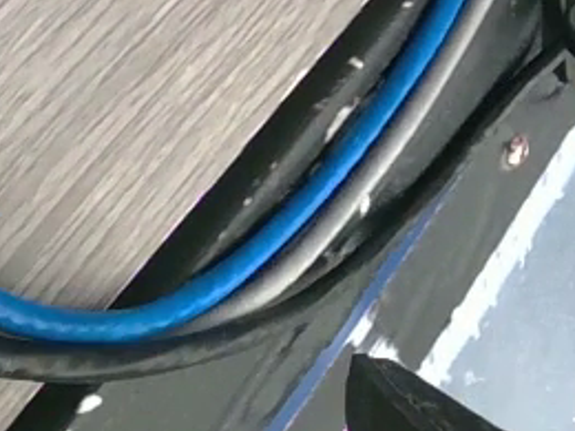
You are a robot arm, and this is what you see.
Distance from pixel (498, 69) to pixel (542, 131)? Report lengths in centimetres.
About 4.7 cm.
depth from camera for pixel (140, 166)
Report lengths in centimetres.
About 17.7 cm.
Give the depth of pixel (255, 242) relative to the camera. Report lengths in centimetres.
About 20.4 cm.
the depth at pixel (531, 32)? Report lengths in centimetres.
About 29.4 cm.
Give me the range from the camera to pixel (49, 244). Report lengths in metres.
About 0.162 m.
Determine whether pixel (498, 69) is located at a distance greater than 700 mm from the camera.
Nope.
